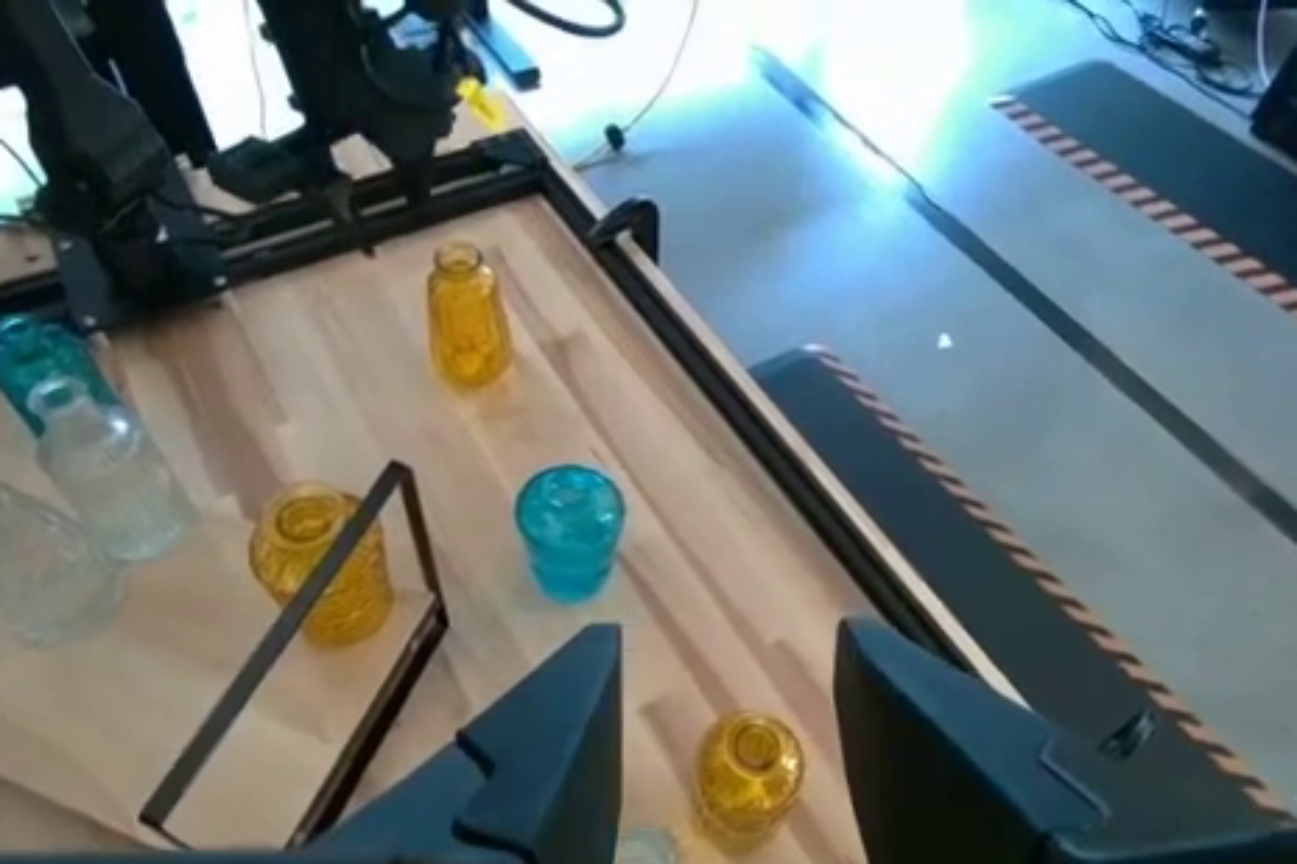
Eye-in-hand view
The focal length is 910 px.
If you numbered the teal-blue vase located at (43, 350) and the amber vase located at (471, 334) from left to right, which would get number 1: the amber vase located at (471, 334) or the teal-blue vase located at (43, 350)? the teal-blue vase
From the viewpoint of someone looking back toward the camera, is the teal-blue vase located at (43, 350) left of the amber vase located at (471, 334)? no
